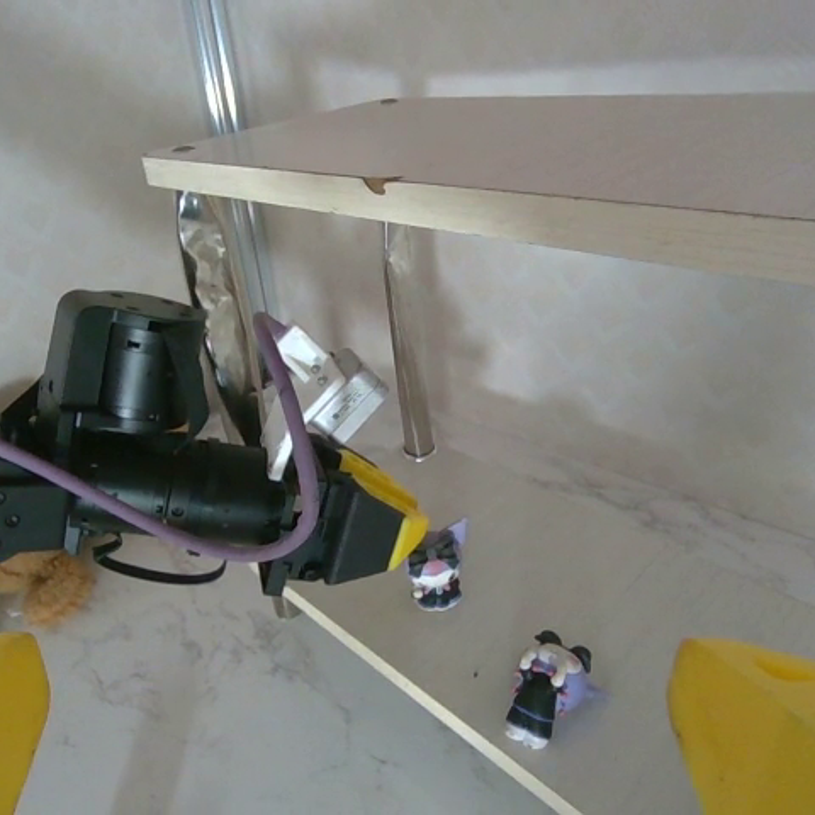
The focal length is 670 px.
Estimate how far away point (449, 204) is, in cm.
22.1
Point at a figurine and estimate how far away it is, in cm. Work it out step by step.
Position in the image: (550, 688)
Endpoints: (523, 743), (570, 649)
Size in pixels = √((570 - 523)² + (743 - 649)²) = 105 px
True size ≈ 5.3 cm
Distance = focal length × true size / size in pixels = 670 × 5.3 / 105 = 33.8 cm
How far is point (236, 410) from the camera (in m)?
0.43
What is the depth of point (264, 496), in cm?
32.3
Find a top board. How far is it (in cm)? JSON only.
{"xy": [758, 185], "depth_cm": 17.7}
